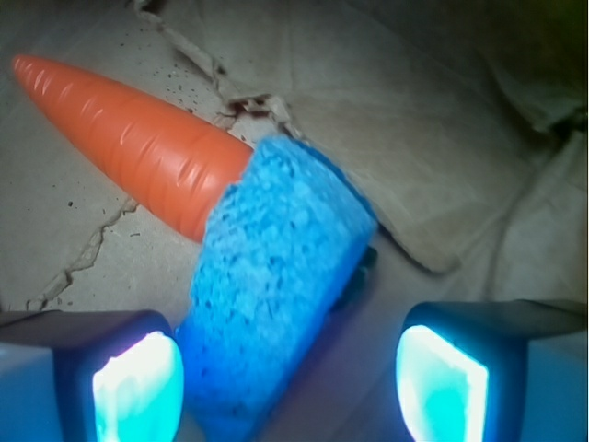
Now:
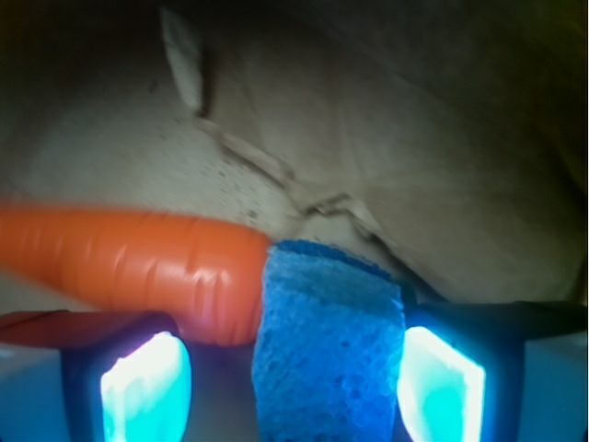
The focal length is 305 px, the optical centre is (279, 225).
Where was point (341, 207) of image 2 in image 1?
[267, 109]
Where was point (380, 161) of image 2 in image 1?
[315, 75]
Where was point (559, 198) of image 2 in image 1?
[503, 129]
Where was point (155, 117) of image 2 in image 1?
[125, 26]
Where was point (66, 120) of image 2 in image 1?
[56, 26]
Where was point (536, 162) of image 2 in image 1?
[480, 92]
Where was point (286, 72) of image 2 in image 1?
out of view
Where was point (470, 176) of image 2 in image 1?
[404, 96]
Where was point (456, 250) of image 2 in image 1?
[372, 159]
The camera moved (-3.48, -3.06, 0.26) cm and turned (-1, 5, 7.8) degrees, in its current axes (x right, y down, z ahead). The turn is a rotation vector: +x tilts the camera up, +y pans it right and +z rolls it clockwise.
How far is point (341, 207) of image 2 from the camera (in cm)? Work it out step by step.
Same point in image 1: (267, 109)
Lens distortion: small
Corrected for the turn = (267, 109) rotated by (1, -5, -7.8) degrees = (224, 106)
Shift in x = 224 - 341 = -117 px
Pixels from centre = 224 - 279 = -55 px
Depth = (focal length * move right - pixels from centre * move ahead) / shift = (305 * (-3.48) - (-55) * 0.26) / (-117) = (-1061.4 - (-14.3)) / (-117) = -1047.1 / (-117) = 8.9 cm
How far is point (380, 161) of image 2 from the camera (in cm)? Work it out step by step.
Same point in image 1: (315, 75)
Lens distortion: small
Corrected for the turn = (315, 75) rotated by (1, -5, -7.8) degrees = (267, 67)
Shift in x = 267 - 380 = -113 px
Pixels from centre = 267 - 279 = -12 px
Depth = (focal length * move right - pixels from centre * move ahead) / shift = (305 * (-3.48) - (-12) * 0.26) / (-113) = (-1061.4 - (-3.12)) / (-113) = -1058.28 / (-113) = 9.4 cm
